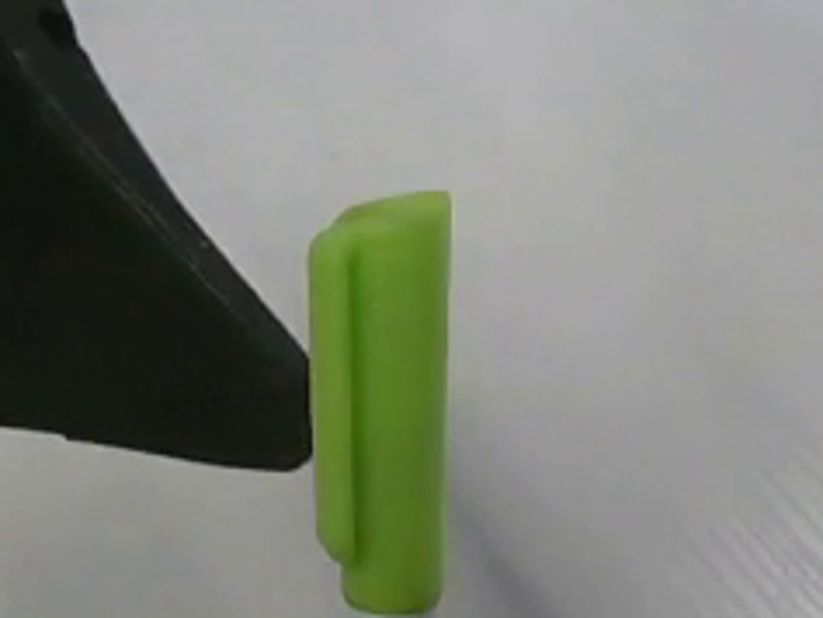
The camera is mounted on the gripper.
The lime cap located at 383,255 — how wide is it in reality? Report lengths in centimeters. Answer in a sentence.

The true width of the lime cap located at 383,255 is 1.3 centimeters.

what depth is the lime cap located at 383,255 at
Report lengths in centimeters. Answer in a sentence.

The z-distance from the camera to the lime cap located at 383,255 is 12.7 centimeters.

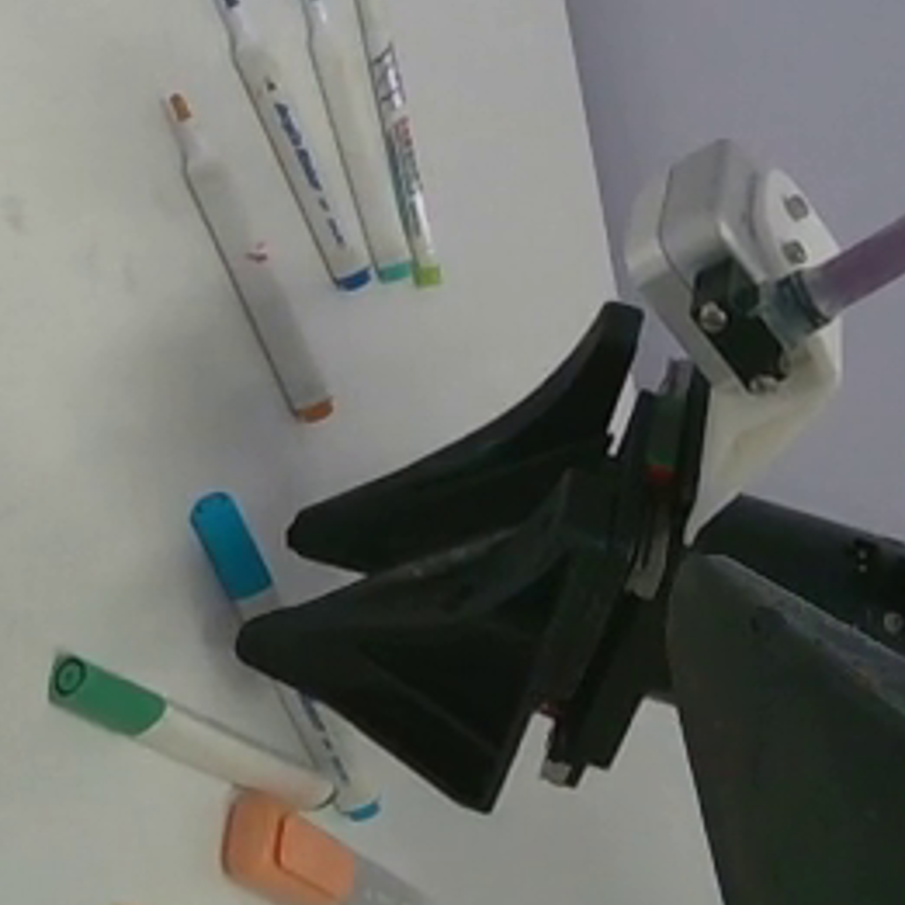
The orange cap located at 279,851 — how wide is it in reality? Report lengths in centimeters. Answer in a sentence.

The true width of the orange cap located at 279,851 is 2.2 centimeters.

what depth is the green cap located at 84,691 at
Report lengths in centimeters. Answer in a sentence.

The z-distance from the camera to the green cap located at 84,691 is 31.9 centimeters.

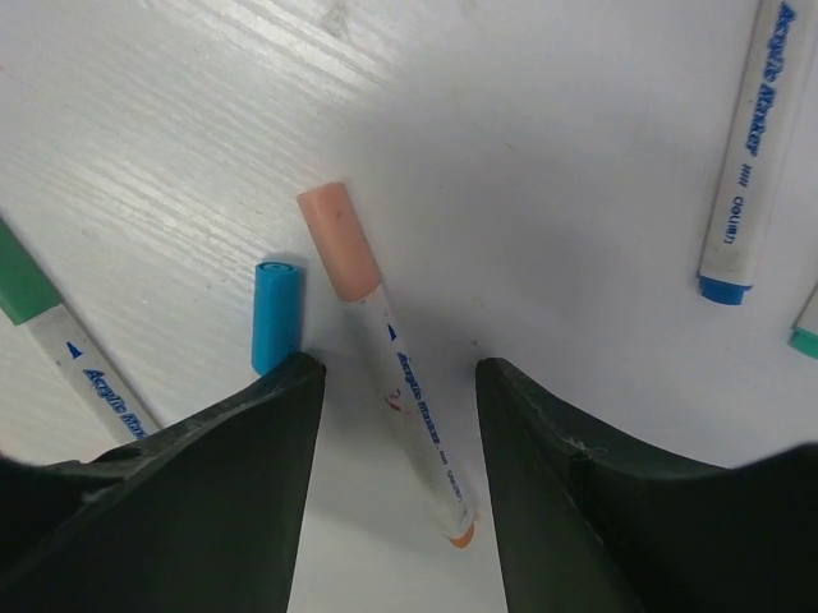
what depth is the blue cap located at 279,281 at
Report lengths in centimeters. Answer in a sentence.

The z-distance from the camera to the blue cap located at 279,281 is 13.6 centimeters.

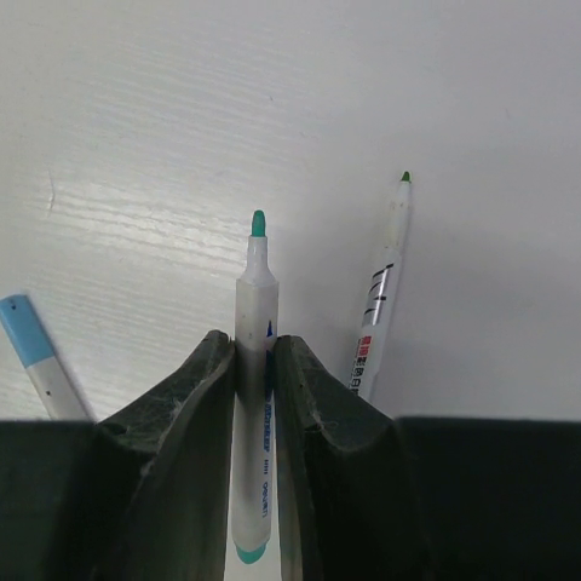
what depth is the light-blue pen cap located at 17,315 at
Report lengths in centimeters. Answer in a sentence.

The z-distance from the camera to the light-blue pen cap located at 17,315 is 19.8 centimeters.

